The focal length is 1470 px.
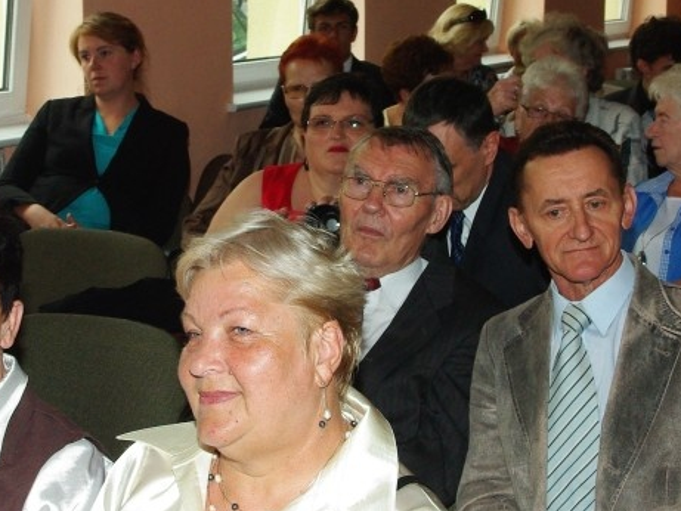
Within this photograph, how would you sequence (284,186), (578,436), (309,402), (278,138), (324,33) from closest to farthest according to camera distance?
(309,402) → (578,436) → (284,186) → (278,138) → (324,33)

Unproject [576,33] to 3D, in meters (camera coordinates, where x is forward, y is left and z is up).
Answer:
(6.49, -1.03, 0.97)

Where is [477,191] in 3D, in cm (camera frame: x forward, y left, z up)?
(385, -36, 17)

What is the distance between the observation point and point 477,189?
3850 millimetres

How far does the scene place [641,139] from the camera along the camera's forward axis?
5814 millimetres

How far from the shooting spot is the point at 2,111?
5.74 meters

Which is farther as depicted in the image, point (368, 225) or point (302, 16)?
point (302, 16)

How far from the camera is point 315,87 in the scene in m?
4.18

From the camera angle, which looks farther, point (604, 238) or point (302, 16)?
point (302, 16)

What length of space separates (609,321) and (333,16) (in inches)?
163

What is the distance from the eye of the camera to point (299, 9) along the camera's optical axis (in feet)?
25.1

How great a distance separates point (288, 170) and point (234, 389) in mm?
2507

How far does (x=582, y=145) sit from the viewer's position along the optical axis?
276 cm

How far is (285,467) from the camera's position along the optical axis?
188 centimetres

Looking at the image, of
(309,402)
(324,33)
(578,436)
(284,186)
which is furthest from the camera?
(324,33)

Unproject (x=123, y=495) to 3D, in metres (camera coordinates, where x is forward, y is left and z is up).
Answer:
(1.91, 0.28, -0.31)

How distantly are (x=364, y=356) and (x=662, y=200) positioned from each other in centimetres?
179

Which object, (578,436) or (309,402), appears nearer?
(309,402)

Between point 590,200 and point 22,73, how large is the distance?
3575 mm

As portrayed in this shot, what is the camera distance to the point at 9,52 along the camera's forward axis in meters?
5.74

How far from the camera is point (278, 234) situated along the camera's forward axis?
76.2 inches

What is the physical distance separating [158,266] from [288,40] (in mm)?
4214

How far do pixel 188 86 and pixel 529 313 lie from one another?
382 centimetres
